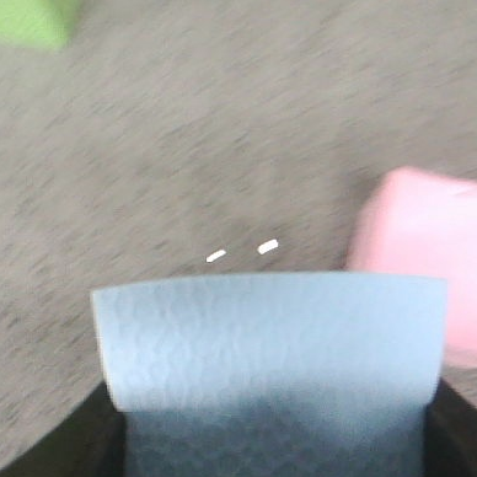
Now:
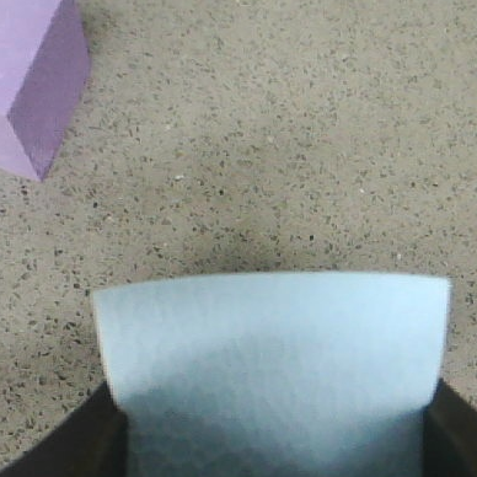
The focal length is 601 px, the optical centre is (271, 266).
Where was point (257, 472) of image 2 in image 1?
moved
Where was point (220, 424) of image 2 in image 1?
moved
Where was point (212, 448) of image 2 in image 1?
moved
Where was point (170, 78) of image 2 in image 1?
out of view
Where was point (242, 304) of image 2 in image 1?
moved
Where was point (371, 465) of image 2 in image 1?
moved
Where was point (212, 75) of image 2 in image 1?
out of view
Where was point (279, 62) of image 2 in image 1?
out of view
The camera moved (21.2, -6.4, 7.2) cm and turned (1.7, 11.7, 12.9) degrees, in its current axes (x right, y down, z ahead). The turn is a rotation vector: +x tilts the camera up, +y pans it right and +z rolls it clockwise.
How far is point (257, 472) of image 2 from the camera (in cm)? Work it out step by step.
In image 1: it moved, so can't triangulate
Depth ≈ 9.6 cm
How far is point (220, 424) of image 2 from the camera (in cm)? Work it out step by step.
In image 1: it moved, so can't triangulate
Depth ≈ 9.6 cm
